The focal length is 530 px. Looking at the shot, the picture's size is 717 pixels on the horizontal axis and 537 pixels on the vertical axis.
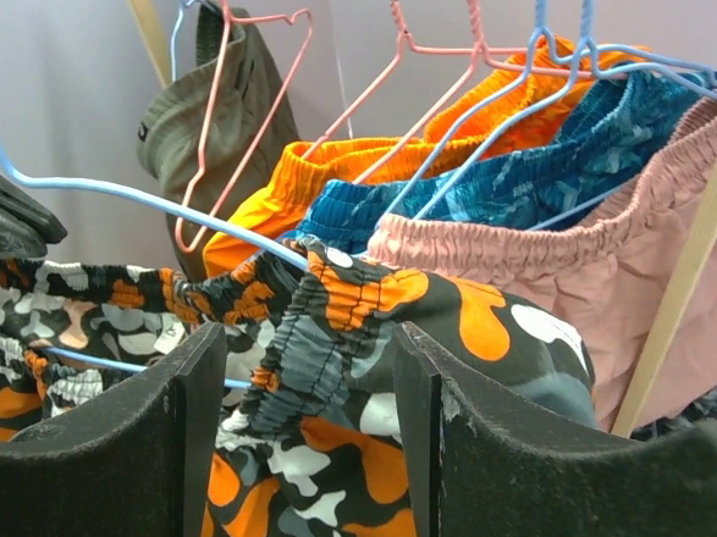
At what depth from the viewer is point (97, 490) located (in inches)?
2.33

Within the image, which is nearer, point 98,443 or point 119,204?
point 98,443

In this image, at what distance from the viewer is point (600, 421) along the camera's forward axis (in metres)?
0.451

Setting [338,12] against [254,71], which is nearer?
[254,71]

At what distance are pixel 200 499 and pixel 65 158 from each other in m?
0.763

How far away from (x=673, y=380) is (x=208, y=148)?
462 millimetres

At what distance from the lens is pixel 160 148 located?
482 mm

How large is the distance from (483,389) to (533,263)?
0.261m

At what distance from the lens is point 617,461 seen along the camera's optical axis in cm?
4.5

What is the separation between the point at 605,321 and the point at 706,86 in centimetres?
17.3

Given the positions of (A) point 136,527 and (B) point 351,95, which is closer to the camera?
(A) point 136,527

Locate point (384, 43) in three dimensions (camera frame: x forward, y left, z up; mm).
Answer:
(926, -42, 388)

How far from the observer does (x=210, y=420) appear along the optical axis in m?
0.123

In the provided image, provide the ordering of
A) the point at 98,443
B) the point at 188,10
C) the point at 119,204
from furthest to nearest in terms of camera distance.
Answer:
the point at 119,204 → the point at 188,10 → the point at 98,443

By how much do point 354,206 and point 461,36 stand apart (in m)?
0.580

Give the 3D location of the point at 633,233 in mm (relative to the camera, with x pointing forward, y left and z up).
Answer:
(367, -181, 23)

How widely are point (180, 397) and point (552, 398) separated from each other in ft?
0.411

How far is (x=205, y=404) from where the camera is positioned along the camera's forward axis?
11.9cm

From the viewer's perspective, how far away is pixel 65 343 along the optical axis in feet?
0.977

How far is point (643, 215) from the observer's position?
1.198 ft

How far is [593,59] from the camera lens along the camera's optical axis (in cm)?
30.2

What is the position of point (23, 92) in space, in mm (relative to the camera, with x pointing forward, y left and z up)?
(666, 443, 234)

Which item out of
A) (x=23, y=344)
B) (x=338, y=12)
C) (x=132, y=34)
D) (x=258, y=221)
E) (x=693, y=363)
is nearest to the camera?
(x=23, y=344)
